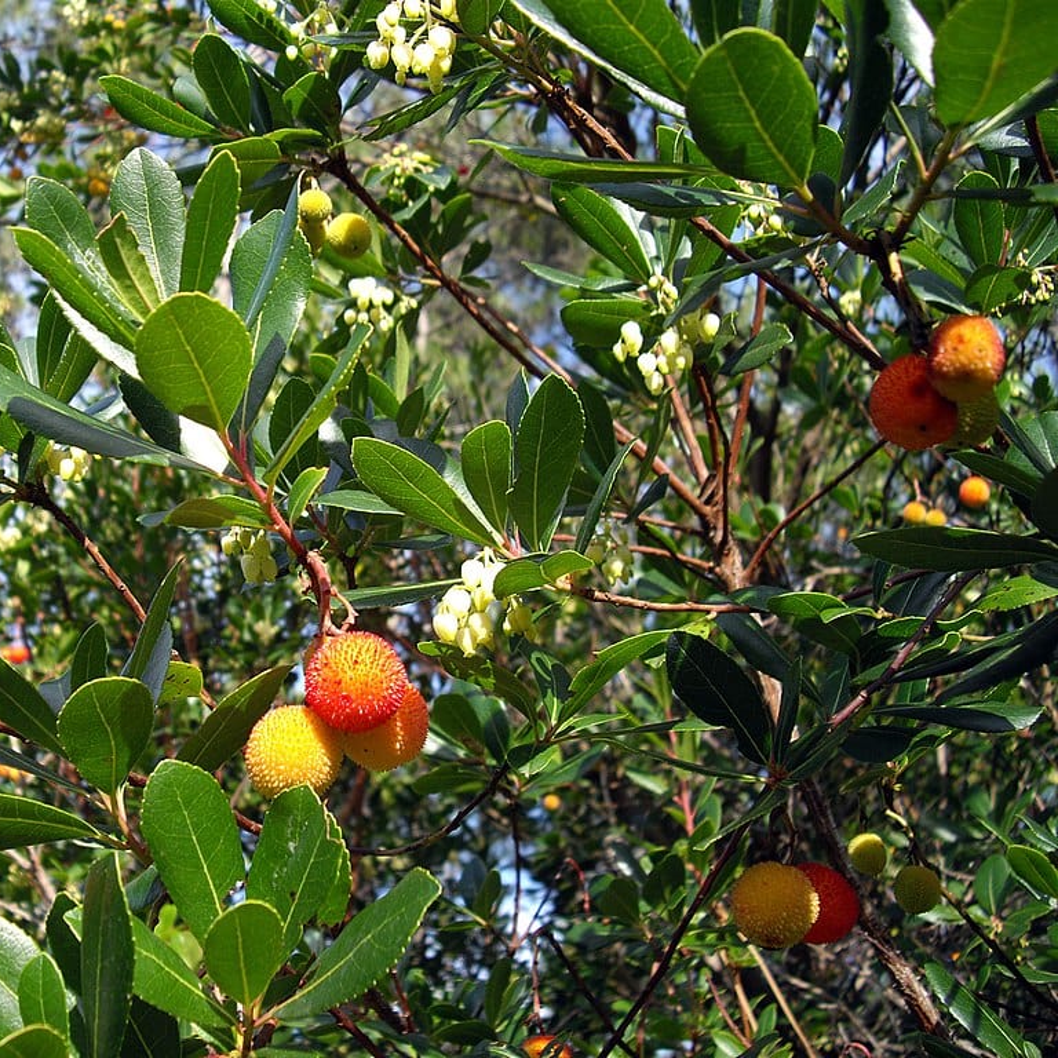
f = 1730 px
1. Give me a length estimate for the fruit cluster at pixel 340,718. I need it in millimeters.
I'd say 43 millimeters.
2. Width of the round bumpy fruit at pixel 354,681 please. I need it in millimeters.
Maybe 22 millimeters.
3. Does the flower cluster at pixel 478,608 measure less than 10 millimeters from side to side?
No
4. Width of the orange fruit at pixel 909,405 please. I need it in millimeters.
20 millimeters, roughly.
